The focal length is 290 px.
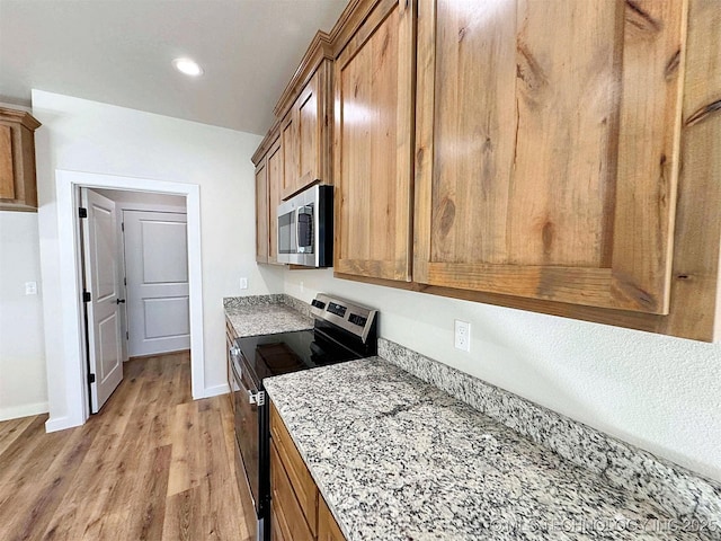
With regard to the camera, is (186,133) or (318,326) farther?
(186,133)

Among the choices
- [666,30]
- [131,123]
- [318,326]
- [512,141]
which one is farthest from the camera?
[131,123]

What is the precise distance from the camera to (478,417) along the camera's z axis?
0.97m

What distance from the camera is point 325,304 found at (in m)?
2.01

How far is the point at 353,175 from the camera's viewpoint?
3.75ft

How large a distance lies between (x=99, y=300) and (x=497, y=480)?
341 cm

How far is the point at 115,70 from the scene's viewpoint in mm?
1910

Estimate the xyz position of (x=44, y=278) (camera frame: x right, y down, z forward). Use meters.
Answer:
(-2.47, 0.07, 2.29)

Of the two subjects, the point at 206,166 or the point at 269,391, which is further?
the point at 206,166

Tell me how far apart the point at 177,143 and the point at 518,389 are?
315 cm

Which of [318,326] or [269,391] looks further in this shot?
[318,326]

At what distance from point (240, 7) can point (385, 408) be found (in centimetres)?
190

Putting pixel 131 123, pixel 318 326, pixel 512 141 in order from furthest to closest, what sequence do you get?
pixel 131 123
pixel 318 326
pixel 512 141

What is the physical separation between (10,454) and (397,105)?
3377mm

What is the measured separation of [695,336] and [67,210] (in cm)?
339

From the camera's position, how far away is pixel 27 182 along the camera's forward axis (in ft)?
7.02

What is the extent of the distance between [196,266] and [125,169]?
97cm

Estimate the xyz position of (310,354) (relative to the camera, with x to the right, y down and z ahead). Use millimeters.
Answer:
(-273, 458, 1595)

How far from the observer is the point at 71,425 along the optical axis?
2383 mm

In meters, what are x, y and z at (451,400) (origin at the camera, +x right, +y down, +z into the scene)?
(0.33, 0.48, 1.08)

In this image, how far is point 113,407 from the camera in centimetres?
270

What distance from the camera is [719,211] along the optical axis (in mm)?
346

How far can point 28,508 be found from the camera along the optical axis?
1.65m
